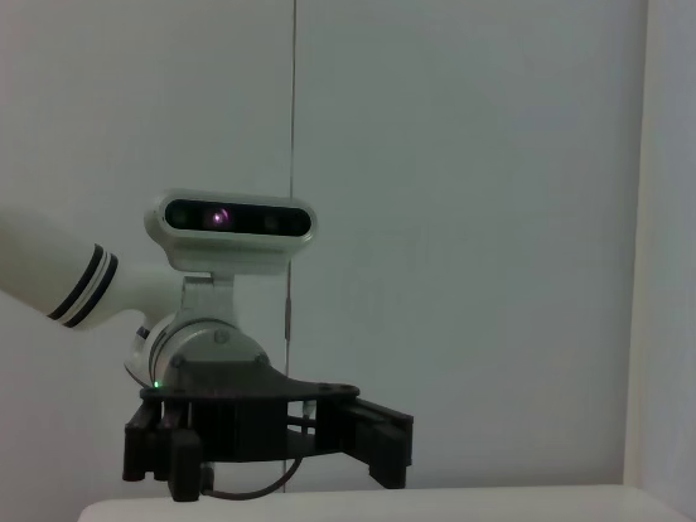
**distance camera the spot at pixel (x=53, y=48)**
I'd estimate 26.2 in.

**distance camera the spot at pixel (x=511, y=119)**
I'd estimate 28.9 in.

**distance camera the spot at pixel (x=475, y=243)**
I'd estimate 29.1 in.

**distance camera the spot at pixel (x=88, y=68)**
I'd estimate 26.4 in.

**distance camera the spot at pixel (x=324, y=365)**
I'd estimate 28.6 in.

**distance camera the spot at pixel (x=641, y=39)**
I'd estimate 29.7 in.

